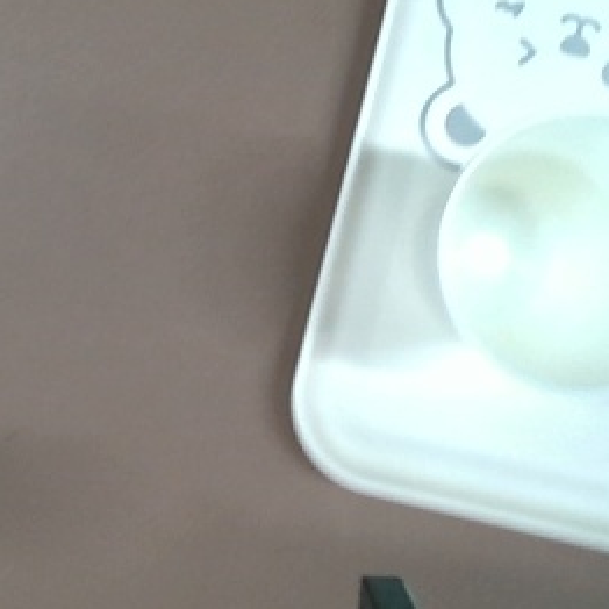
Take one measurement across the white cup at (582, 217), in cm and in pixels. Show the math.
Actual size ≈ 8.2 cm
Edge pixels: (582, 117), (582, 391)
Size in pixels = 391 − 117 = 274 px
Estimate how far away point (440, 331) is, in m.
0.32
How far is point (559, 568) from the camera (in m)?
0.32
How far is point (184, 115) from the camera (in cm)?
32.0
